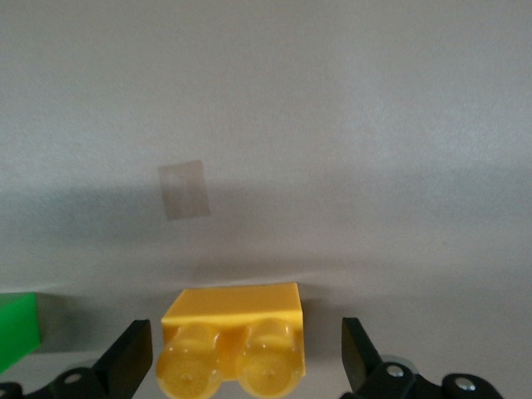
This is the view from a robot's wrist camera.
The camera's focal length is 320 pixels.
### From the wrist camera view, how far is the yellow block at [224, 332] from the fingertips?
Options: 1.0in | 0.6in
1.0in

